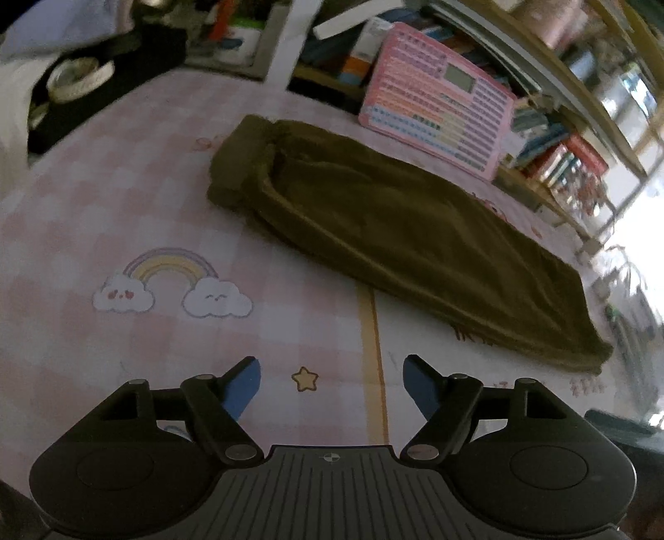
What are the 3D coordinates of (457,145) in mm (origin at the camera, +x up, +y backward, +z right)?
(263, -506, 232)

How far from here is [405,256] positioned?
0.231 metres

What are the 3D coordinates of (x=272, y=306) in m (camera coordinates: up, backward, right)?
(-0.013, -0.197, -0.040)

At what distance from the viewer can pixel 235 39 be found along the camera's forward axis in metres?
0.408

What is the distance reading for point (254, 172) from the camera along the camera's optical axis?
19.5 cm

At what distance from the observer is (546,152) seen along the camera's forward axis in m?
0.585

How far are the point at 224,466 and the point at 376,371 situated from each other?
0.153 meters

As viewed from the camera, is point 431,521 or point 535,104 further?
point 535,104

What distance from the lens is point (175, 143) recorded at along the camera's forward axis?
0.852 ft

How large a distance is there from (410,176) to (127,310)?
280mm

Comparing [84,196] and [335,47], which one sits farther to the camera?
[335,47]

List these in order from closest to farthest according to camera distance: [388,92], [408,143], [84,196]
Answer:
[84,196] < [388,92] < [408,143]

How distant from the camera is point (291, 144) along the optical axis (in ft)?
0.817

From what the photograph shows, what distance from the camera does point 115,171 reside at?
0.208 meters

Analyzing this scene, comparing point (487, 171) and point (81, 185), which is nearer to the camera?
point (81, 185)

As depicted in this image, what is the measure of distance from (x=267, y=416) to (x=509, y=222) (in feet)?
1.685

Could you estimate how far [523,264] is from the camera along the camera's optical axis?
0.324m

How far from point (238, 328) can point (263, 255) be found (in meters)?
0.063

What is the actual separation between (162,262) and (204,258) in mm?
30

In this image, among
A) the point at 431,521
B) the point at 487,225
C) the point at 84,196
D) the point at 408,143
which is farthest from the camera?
the point at 408,143

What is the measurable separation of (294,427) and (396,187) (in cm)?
23.9

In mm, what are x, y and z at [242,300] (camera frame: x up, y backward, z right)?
(-9, -191, -58)

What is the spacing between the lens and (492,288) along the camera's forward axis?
27.8 centimetres
